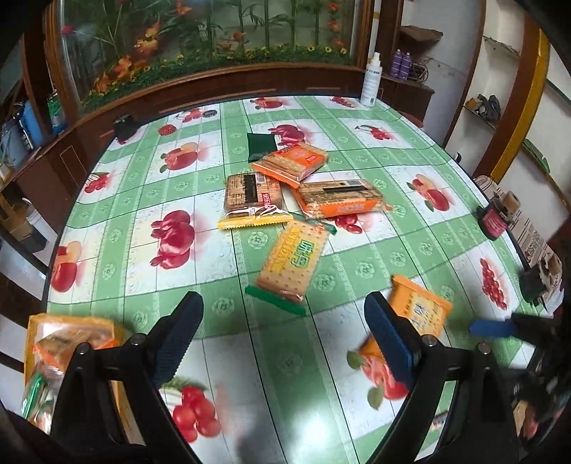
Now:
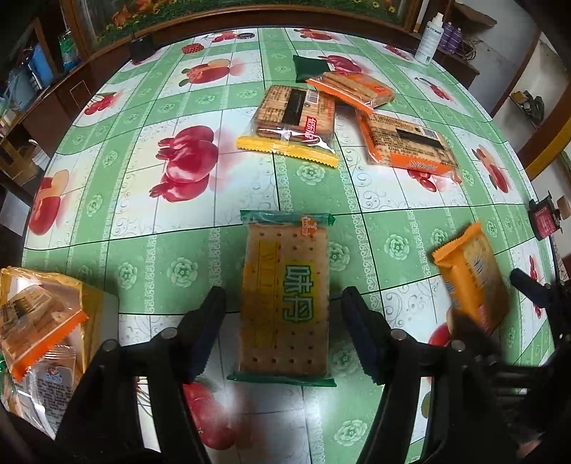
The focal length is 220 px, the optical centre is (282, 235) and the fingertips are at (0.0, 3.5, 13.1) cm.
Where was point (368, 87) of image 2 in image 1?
[298, 162]
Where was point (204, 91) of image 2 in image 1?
[179, 178]
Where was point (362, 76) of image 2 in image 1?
[299, 147]
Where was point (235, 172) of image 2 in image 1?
[206, 245]
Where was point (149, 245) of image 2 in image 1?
[154, 299]
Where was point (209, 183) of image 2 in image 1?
[190, 255]
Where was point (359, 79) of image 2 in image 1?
[294, 153]
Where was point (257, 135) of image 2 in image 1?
[230, 217]
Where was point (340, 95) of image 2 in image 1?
[275, 175]
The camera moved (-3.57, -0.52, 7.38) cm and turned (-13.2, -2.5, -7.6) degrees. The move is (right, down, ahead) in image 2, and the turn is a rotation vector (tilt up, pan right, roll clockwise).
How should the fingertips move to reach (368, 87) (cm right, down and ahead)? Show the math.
Match in image 1: (298, 162)
Lens distortion: too large to triangulate
Depth by eye ≈ 16.8 cm
Right of the camera ≈ 8.4 cm
Down from the camera ≈ -14.5 cm
Offset = (right, down, depth) - fingertips = (8.4, -14.5, 16.8) - (0.0, 3.5, 13.1) = (8.4, -18.0, 3.7) cm
Between the fingers? no
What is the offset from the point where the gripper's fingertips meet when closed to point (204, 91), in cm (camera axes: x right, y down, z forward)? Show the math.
Match in image 1: (179, 178)
Lens distortion: too large to triangulate
Depth by eye ≈ 20.8 cm
Right of the camera ≈ -9.3 cm
Down from the camera ≈ -17.1 cm
Offset = (right, down, depth) - fingertips = (-9.3, -17.1, 20.8) - (0.0, 3.5, 13.1) = (-9.3, -20.6, 7.7) cm
Between the fingers? no
